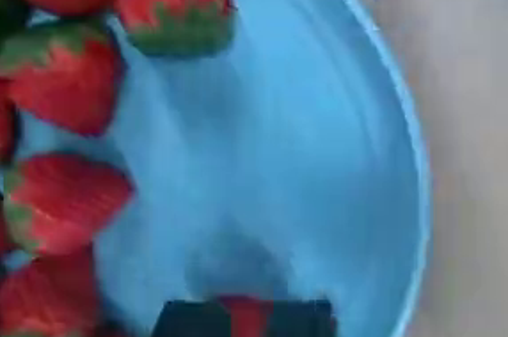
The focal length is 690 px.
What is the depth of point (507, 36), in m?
0.204
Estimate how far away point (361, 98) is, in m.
0.199
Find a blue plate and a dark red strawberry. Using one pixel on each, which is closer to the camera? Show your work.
Blue plate: pixel (274, 155), depth ≈ 21.0 cm
Dark red strawberry: pixel (61, 66), depth ≈ 18.0 cm
Comparison: 18.0 < 21.0
Answer: dark red strawberry
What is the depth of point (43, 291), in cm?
19.9
